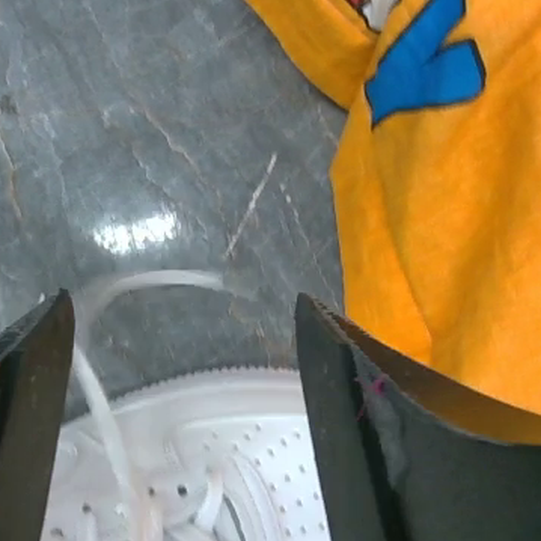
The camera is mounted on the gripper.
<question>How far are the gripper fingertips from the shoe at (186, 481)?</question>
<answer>about 4.8 inches</answer>
